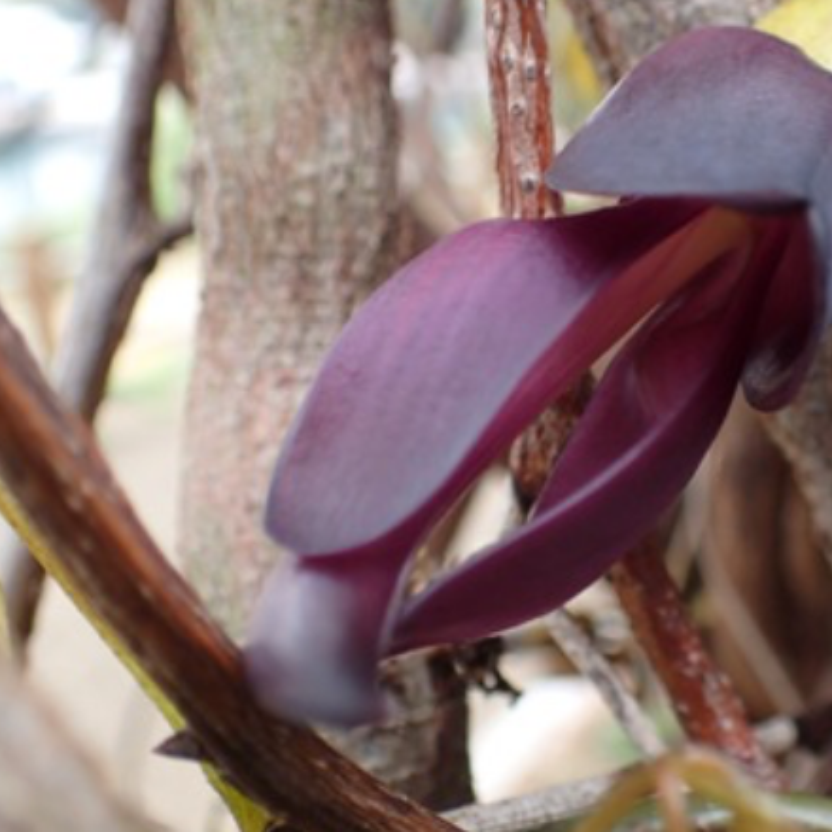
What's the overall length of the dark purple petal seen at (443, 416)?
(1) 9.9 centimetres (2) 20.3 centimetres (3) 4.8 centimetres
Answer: 3
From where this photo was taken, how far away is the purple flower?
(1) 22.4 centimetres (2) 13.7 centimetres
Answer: 1
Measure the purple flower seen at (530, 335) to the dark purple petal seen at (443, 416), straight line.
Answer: 1.3 centimetres
